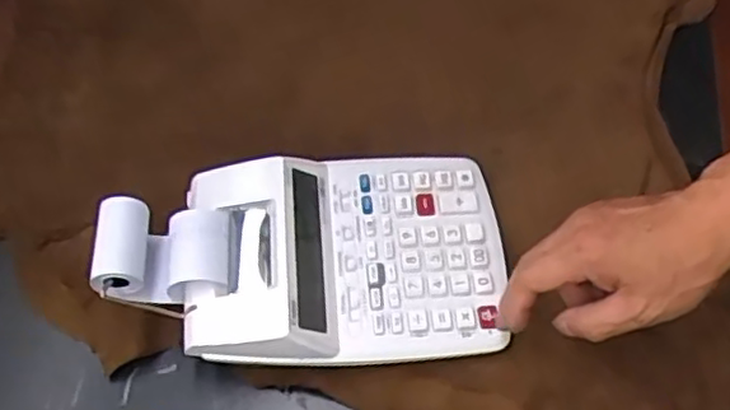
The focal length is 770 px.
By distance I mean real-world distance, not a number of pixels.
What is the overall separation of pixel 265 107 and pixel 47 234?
210 millimetres

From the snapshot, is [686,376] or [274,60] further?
[274,60]

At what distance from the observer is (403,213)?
0.573 meters

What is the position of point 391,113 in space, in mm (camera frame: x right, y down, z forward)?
(24, -82, 695)

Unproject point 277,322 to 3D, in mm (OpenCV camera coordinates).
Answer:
(-57, 77, 500)

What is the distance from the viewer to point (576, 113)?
63.3 cm

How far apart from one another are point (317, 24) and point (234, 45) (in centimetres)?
7.7

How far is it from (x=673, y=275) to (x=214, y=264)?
29.1 cm

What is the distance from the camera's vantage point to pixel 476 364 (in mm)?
528

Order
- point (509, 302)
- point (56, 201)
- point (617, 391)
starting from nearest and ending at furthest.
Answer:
point (509, 302), point (617, 391), point (56, 201)

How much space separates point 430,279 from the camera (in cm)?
54.3

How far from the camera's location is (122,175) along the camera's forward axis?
0.639m

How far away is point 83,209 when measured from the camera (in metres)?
0.605

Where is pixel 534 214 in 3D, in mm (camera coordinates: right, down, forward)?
(137, 8, 621)

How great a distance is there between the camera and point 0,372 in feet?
1.782

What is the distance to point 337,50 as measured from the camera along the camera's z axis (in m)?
0.698

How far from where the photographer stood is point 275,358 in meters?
0.511

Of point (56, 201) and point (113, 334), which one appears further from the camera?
point (56, 201)

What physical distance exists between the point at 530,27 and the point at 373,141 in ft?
0.649

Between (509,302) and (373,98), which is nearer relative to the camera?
(509,302)

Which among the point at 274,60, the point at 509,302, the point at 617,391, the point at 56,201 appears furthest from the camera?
the point at 274,60

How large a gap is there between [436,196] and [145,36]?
0.313 meters

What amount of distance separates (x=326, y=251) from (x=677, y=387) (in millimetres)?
258
